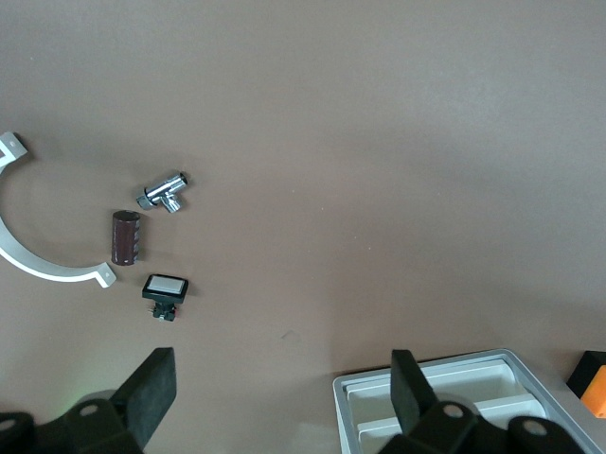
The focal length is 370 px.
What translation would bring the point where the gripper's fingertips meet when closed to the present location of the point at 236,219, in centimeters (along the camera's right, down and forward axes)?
(-7.6, -7.6, 28.8)

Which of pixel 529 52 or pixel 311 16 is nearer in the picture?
pixel 311 16

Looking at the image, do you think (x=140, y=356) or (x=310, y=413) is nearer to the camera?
(x=140, y=356)

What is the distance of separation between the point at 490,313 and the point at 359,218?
0.861 feet

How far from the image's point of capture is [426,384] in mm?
122

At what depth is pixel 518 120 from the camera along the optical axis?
0.429m

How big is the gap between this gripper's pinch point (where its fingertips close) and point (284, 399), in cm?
46.6

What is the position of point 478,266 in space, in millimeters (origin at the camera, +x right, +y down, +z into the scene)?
(240, 49, 508)

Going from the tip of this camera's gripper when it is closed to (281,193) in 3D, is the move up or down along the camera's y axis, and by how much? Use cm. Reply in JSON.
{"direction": "up", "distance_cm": 10.8}

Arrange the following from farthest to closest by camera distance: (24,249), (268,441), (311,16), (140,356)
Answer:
(268,441) → (140,356) → (24,249) → (311,16)

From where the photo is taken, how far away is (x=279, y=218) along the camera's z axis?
45.6 cm

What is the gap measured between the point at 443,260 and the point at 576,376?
343 millimetres

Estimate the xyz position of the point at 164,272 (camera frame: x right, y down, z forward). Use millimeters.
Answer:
(-184, 54, 475)

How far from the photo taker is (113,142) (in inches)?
15.94

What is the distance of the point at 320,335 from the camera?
0.535m

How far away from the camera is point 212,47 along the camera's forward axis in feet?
1.230

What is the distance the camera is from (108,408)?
0.105 m

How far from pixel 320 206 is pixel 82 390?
452mm

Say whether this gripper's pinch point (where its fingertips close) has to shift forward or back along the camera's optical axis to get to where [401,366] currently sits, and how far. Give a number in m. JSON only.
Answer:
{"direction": "back", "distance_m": 0.029}

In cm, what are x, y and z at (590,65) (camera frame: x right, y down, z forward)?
(31.9, -18.6, 41.0)

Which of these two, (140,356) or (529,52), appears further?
(140,356)

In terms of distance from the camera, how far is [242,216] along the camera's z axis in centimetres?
45.1

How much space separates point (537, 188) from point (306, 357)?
39.4 centimetres

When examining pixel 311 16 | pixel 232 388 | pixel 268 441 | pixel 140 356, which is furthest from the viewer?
pixel 268 441

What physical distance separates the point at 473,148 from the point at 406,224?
0.122m

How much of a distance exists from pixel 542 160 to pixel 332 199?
0.868 ft

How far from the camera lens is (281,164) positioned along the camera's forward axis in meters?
0.429
